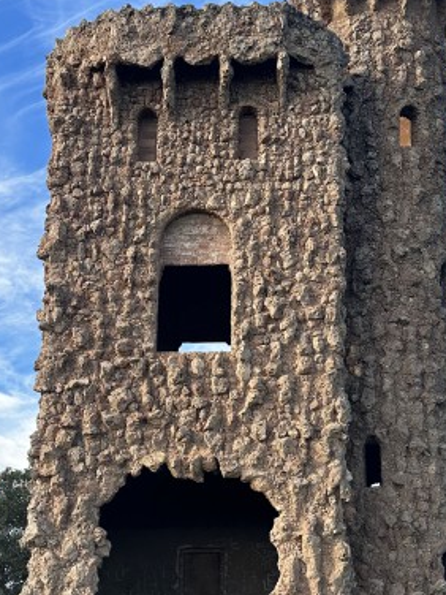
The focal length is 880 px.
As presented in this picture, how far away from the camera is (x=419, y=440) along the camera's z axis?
1598 cm

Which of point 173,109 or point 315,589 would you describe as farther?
point 173,109

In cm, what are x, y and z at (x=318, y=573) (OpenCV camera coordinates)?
(153, 440, 1391)

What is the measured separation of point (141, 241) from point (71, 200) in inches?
59.8

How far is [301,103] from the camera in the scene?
54.8ft

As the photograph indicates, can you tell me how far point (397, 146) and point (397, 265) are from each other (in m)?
2.45

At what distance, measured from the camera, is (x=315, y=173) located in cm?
1615

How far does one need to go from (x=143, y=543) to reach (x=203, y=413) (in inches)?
189

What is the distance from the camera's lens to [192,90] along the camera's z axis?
16.8 metres

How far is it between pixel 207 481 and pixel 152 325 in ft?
11.9

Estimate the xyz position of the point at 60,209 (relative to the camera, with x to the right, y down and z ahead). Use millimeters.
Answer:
(-2939, -1584, 16069)

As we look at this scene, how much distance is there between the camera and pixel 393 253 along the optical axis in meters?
17.1

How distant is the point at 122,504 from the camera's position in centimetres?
1798

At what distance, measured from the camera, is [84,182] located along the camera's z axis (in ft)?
53.3

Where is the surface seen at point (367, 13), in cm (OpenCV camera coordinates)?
(294, -577, 1847)

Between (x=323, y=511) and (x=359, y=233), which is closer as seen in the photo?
(x=323, y=511)

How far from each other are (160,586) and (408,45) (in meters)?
12.1

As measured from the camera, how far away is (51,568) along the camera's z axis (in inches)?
556

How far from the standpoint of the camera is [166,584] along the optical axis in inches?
706

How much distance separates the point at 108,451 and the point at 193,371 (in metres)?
1.98
